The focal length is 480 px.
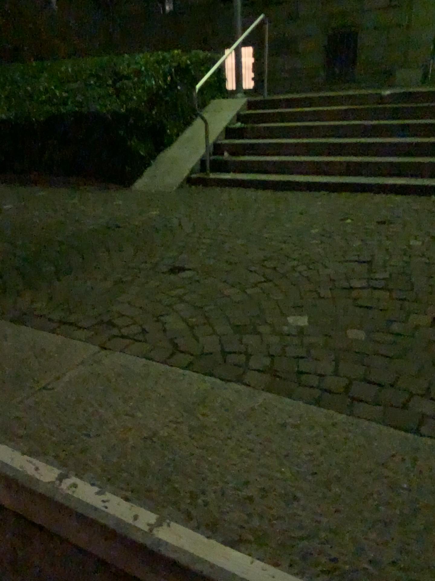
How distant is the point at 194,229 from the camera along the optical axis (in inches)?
141

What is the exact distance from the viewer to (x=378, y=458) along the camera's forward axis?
1.29 meters

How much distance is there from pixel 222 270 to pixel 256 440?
1.47 metres

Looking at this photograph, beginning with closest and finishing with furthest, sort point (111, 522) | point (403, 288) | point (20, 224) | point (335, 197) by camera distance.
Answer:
point (111, 522)
point (403, 288)
point (20, 224)
point (335, 197)

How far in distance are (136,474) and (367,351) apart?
1.01m

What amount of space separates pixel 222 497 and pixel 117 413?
49 cm

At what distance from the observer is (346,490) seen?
46.9 inches

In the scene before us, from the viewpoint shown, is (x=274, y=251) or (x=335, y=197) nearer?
(x=274, y=251)

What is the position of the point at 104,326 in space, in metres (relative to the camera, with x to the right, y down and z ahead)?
(-0.50, 0.19, 2.13)

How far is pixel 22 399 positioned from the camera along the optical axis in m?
1.63

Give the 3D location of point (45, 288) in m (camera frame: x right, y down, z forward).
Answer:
(-0.93, 0.02, 2.62)

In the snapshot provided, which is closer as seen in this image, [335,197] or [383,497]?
[383,497]

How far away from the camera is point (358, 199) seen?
4.28 meters

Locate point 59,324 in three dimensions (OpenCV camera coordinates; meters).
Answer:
(-0.71, 0.18, 2.17)

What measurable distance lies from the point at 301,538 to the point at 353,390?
0.63 m

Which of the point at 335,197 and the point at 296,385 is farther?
the point at 335,197

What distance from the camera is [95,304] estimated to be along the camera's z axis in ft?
7.79

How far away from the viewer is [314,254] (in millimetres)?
2910

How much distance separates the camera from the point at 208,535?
1085 millimetres

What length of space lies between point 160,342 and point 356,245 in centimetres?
161

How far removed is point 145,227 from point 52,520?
269cm

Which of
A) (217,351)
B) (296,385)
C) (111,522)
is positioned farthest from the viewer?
(217,351)

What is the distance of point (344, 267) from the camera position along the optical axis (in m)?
2.67
